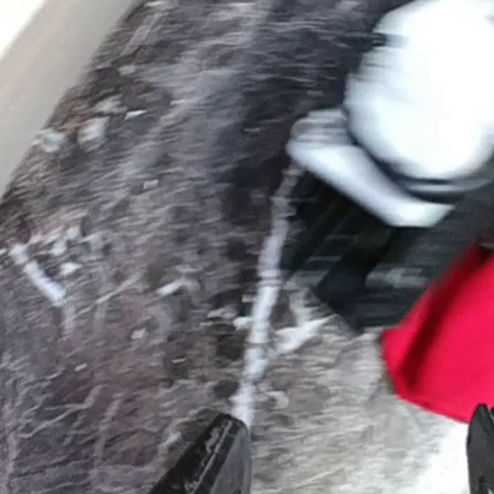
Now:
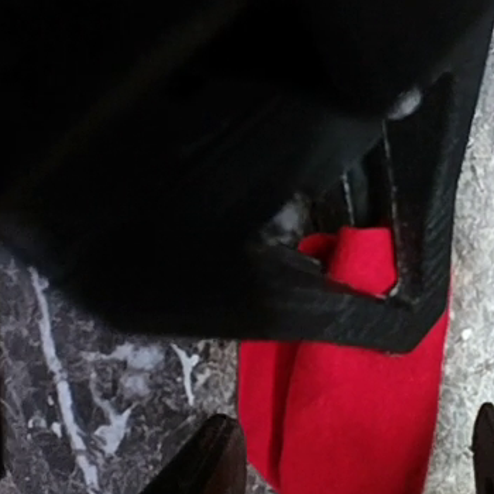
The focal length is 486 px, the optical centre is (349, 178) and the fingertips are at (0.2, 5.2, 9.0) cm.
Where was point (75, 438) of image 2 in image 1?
[255, 332]
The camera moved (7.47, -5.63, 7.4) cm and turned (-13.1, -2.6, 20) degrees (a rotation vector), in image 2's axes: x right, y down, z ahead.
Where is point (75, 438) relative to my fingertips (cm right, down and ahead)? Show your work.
Same point in image 1: (255, 332)
Lens distortion: too large to triangulate
Depth by eye ≈ 12.2 cm
Right of the camera ≈ -8.7 cm
Down from the camera ≈ 8.3 cm
Offset = (right, down, depth) − fingertips = (-8.7, 8.3, 12.2) − (0.2, 5.2, 9.0) = (-8.9, 3.1, 3.2) cm
Would closing now pinch that exact spot? no
